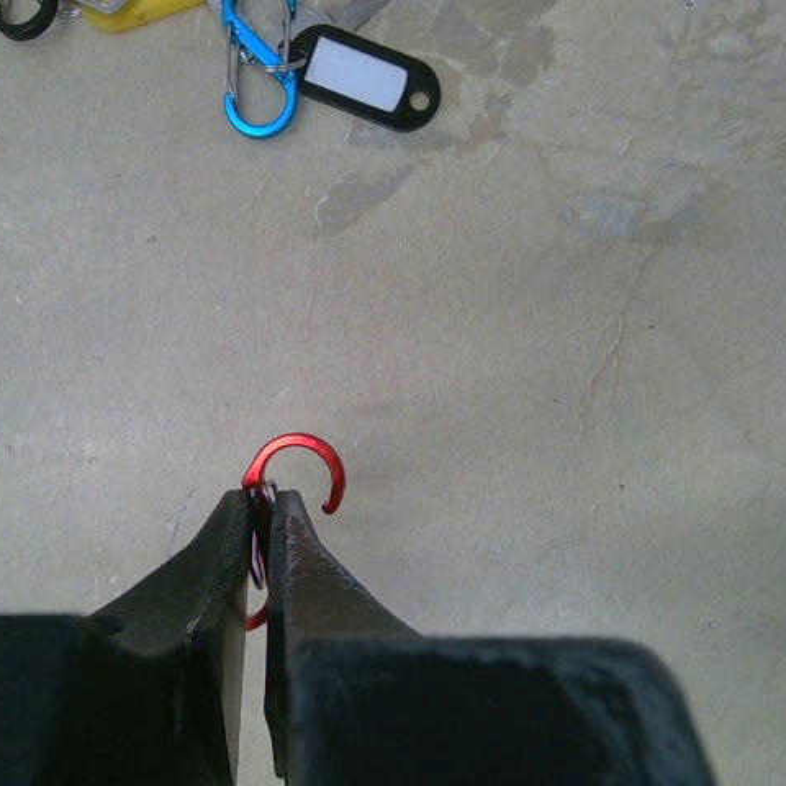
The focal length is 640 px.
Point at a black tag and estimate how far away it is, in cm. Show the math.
Position in the image: (354, 74)
Edge pixels: (293, 50), (436, 107)
Size in the image = sqrt((436 - 293)**2 + (107 - 50)**2) = 154 px
Actual size ~ 4.7 cm
Distance = focal length * actual size / size in the image = 640 * 4.7 / 154 = 19.5 cm
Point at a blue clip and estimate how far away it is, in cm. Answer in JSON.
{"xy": [243, 40], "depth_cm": 19.1}
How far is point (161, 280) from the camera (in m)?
0.200
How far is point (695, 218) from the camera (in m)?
0.195
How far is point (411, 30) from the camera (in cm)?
19.6
